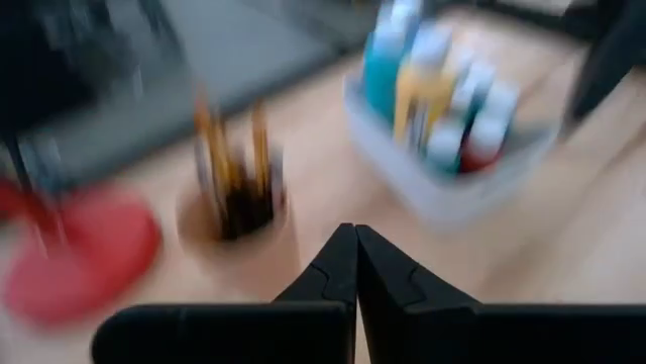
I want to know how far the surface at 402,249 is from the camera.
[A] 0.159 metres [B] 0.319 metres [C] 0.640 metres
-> [B]
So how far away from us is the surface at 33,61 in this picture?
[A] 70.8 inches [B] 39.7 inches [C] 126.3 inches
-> [A]
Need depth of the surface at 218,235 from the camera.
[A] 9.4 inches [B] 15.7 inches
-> [A]
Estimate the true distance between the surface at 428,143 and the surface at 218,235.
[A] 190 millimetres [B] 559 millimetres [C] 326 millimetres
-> [A]
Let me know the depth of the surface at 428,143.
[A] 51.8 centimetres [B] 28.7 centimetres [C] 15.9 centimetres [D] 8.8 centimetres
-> [B]
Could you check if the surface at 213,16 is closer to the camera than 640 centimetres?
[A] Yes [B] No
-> [A]
